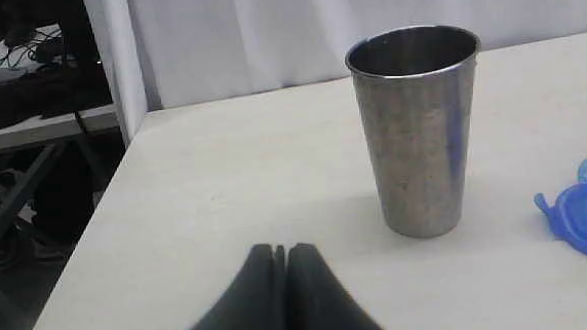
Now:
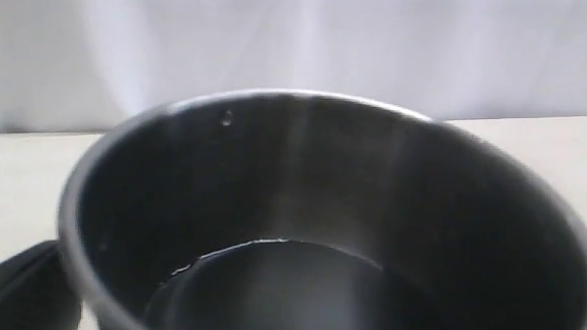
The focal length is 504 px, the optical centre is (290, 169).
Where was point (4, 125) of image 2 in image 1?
[284, 82]
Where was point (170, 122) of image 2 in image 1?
[367, 43]
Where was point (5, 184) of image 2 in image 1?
[292, 108]
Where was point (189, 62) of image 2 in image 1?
[378, 27]
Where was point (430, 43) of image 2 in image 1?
out of view
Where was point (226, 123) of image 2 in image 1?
[385, 42]
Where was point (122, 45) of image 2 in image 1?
[339, 25]
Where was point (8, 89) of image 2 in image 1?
[285, 62]
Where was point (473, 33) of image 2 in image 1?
out of view
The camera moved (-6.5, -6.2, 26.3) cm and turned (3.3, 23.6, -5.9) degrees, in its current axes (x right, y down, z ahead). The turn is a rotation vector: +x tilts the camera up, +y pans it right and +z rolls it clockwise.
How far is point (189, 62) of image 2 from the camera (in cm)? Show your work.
In image 1: (378, 27)
Lens distortion: small
With the camera's turn undone = (378, 27) rotated by (-3.3, -23.6, 5.9) degrees = (181, 56)
Shift in x = 181 - 189 = -8 px, too small to triangulate
Depth by eye: about 39.2 cm
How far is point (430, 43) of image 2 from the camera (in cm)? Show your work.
In image 1: out of view, so can't triangulate
Depth by eye: about 44.8 cm
